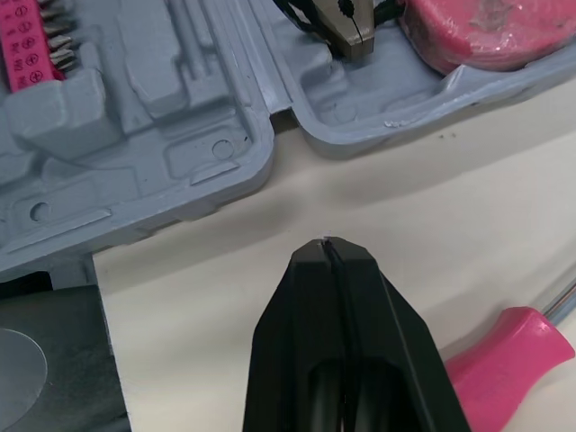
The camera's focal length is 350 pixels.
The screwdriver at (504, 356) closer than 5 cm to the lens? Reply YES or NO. NO.
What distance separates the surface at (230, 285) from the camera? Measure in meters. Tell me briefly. The surface at (230, 285) sits 0.121 m from the camera.
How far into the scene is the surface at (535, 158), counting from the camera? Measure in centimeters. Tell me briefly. The distance from the camera to the surface at (535, 158) is 12.5 cm.
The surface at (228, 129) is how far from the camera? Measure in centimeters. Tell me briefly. The range from the camera to the surface at (228, 129) is 12.6 cm.
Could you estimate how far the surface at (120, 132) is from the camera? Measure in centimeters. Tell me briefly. In camera coordinates, the surface at (120, 132) has a depth of 12.8 cm.
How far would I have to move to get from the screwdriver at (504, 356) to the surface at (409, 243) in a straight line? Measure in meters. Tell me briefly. As the crow flies, the screwdriver at (504, 356) to the surface at (409, 243) is 0.042 m.
